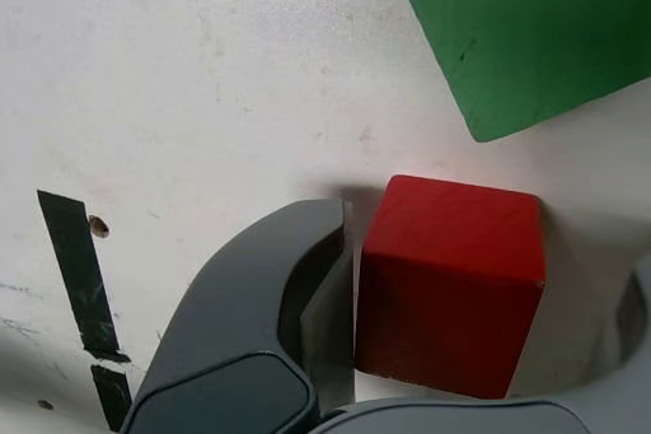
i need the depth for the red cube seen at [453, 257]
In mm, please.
approx. 107 mm
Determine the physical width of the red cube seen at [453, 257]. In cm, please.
approx. 3.8 cm
